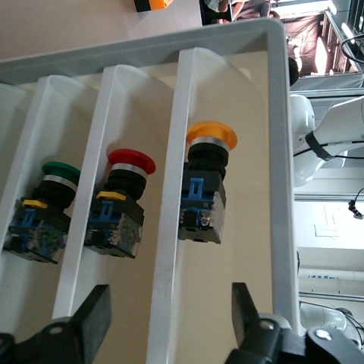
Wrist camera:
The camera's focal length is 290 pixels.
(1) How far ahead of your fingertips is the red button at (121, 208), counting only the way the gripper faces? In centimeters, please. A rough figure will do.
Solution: 4
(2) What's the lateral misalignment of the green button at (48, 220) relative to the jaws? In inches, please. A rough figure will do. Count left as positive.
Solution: +4
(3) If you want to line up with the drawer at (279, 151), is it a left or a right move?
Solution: right
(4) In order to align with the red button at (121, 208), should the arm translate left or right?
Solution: left
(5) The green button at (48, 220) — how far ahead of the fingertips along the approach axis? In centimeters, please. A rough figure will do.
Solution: 5
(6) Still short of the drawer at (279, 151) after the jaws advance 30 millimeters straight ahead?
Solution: no
